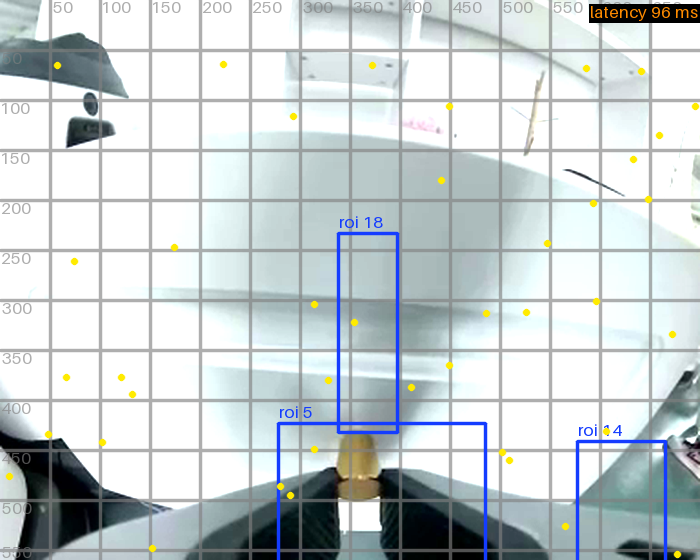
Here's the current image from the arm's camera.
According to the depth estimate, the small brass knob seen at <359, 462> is 97 mm from the camera.
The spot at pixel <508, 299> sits 100 mm from the camera.
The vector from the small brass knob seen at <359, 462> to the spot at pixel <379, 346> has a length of 51 mm.
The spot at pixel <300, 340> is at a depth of 101 mm.
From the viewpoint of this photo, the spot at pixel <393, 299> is 98 mm away.
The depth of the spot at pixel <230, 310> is 99 mm.
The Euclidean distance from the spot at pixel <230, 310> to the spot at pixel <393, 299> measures 61 mm.
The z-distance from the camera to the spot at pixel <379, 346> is 104 mm.
